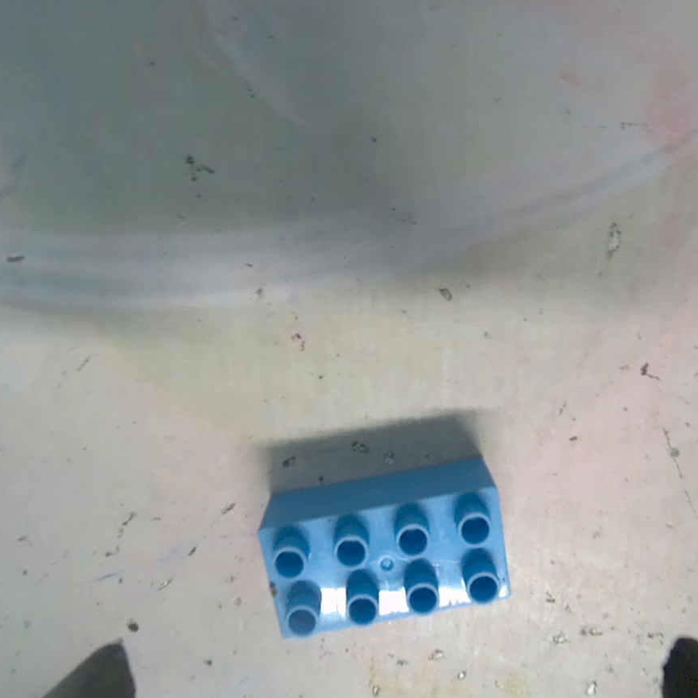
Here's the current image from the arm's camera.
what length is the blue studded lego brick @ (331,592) ~62 millimetres
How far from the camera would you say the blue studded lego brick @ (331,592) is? ~148 millimetres
